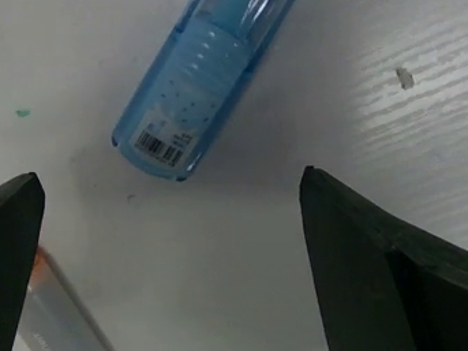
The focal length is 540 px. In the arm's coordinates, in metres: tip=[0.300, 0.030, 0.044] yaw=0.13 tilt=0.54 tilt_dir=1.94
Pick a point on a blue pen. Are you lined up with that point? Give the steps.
Blue pen: pixel (223, 37)
Going straight down, the gripper lands at: (176, 170)
Gap right in the image ≈ 0.013 m
Gap up in the image ≈ 0.040 m
Image right, in the arm's axes = (cos(yaw), sin(yaw)) = (cos(0.13), sin(0.13)) = (0.992, 0.130)
Image up, in the arm's axes = (-sin(yaw), cos(yaw)) = (-0.130, 0.992)
Move = gap right × image right + gap up × image up = 0.013 × (0.992, 0.130) + 0.040 × (-0.130, 0.992) = (0.008, 0.041) m
Goal = tip + move = (0.300, 0.030) + (0.008, 0.041) = (0.308, 0.071) m
Distance to move = √(0.008² + 0.041²) = 0.042 m
Lined up (within 0.02 m)? 0.042 ≥ 0.02, so no
